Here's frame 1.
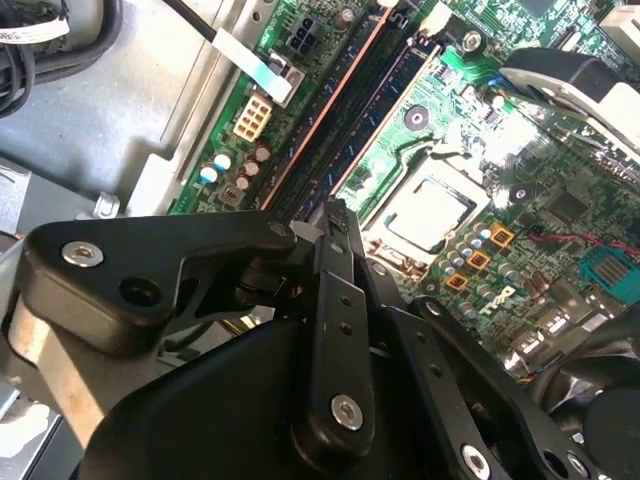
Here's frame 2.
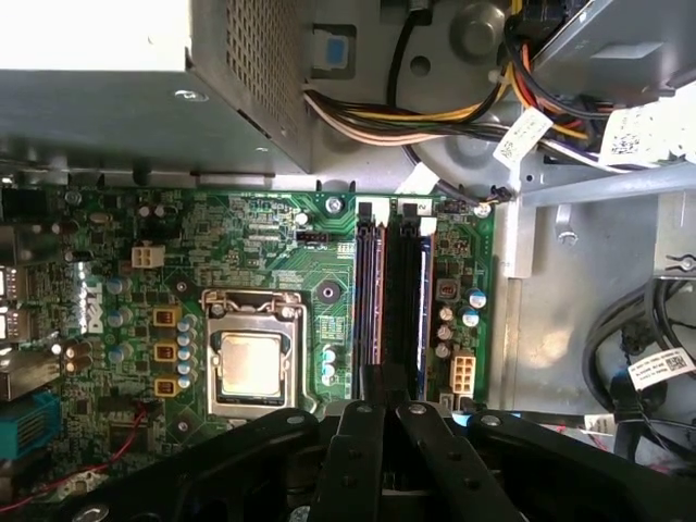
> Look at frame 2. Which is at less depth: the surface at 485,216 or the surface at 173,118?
surface at 173,118
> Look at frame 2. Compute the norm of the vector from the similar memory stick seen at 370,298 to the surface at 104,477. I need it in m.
0.177
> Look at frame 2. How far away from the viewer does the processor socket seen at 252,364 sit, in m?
0.215
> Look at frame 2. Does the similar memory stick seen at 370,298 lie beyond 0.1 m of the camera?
Yes.
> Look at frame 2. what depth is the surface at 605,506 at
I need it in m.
0.085
